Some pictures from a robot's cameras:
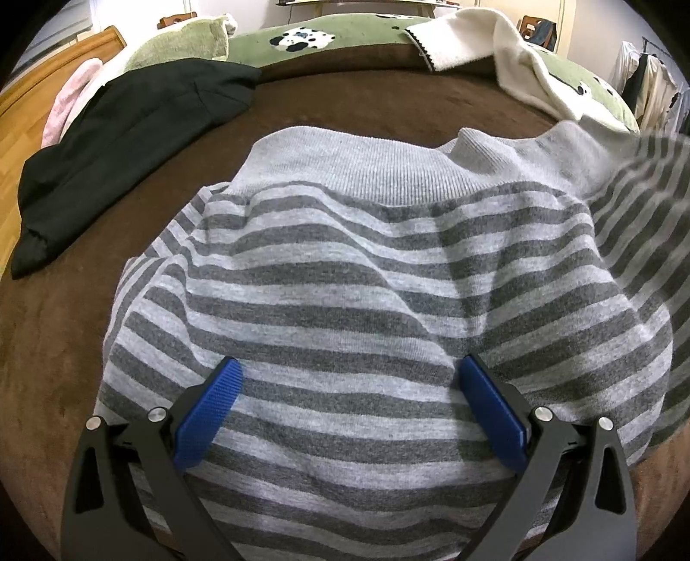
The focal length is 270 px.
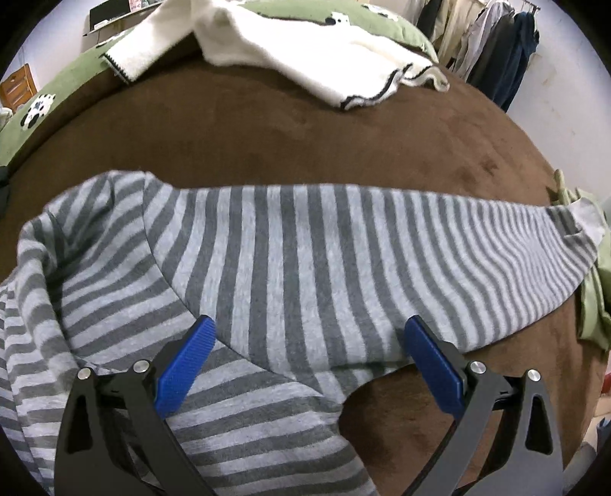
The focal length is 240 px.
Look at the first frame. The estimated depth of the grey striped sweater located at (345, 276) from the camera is 0.110 m.
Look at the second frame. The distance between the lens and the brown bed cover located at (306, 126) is 0.224 m.
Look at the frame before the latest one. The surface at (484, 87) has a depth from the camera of 0.384 m.
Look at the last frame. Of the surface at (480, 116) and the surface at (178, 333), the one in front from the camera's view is the surface at (178, 333).
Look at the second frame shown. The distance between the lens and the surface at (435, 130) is 0.262 m.
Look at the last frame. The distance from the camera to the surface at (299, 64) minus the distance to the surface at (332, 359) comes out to 0.143 m.
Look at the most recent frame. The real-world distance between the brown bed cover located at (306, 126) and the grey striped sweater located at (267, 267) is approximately 0.168 m.
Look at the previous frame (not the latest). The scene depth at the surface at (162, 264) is 0.129 m.
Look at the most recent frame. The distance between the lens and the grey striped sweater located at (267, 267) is 0.139 m.
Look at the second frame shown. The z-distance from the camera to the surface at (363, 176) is 0.195 m.
